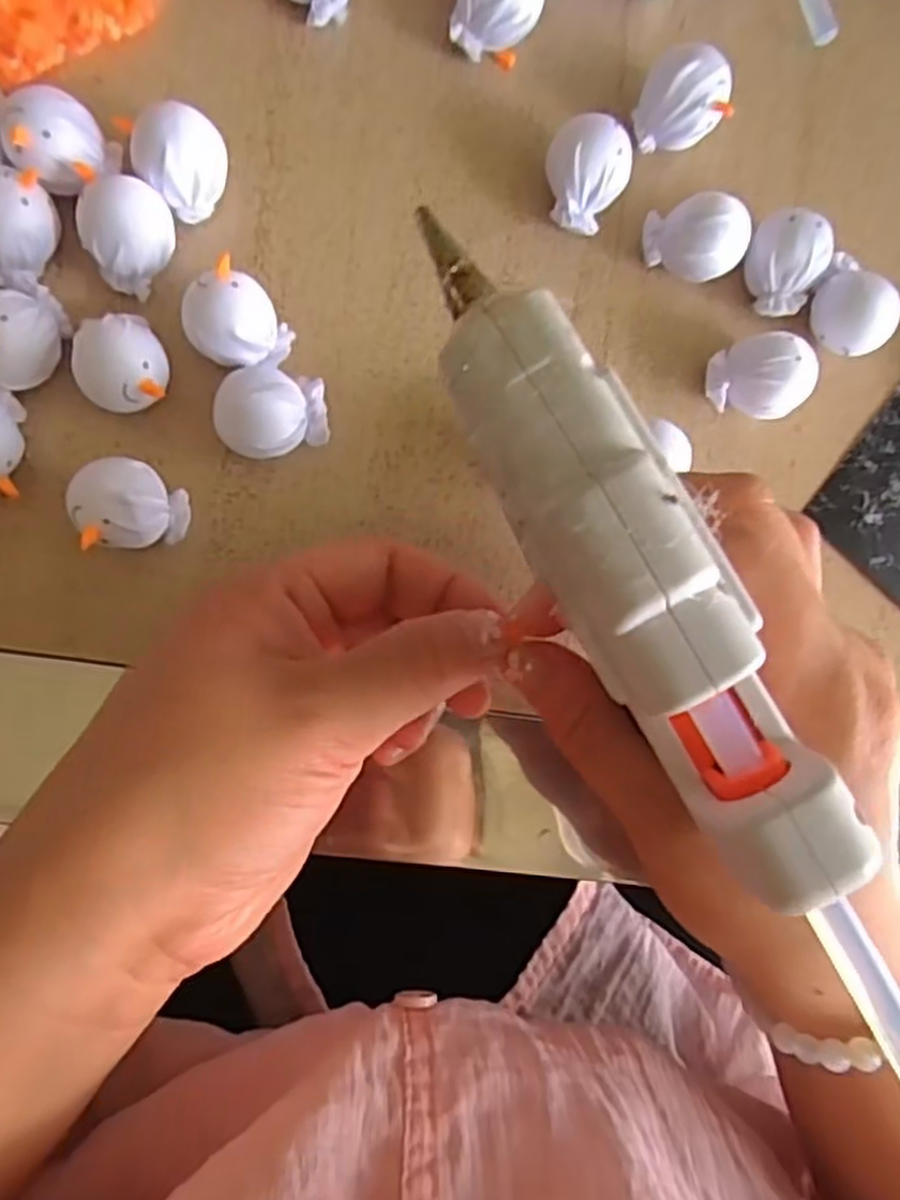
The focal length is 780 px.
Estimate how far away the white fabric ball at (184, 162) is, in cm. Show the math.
Endpoints: (183, 102), (183, 223)
Physical size ≈ 3.5 cm
Size in pixels = 223 − 102 = 121 px
Distance from the camera = focal length × physical size / size in pixels = 780 × 3.5 / 121 = 22.6 cm
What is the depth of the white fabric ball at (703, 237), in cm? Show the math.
Endpoints: (641, 235), (751, 235)
Physical size ≈ 3.5 cm
Size in pixels = 751 − 641 = 110 px
Distance from the camera = focal length × physical size / size in pixels = 780 × 3.5 / 110 = 24.8 cm
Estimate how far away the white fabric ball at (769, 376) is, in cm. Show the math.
Endpoints: (705, 376), (818, 376)
Physical size ≈ 3.7 cm
Size in pixels = 818 − 705 = 113 px
Distance from the camera = focal length × physical size / size in pixels = 780 × 3.7 / 113 = 25.5 cm
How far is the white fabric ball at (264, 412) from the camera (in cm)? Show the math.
Endpoints: (212, 412), (328, 412)
Physical size ≈ 3.4 cm
Size in pixels = 328 − 212 = 116 px
Distance from the camera = focal length × physical size / size in pixels = 780 × 3.4 / 116 = 22.9 cm
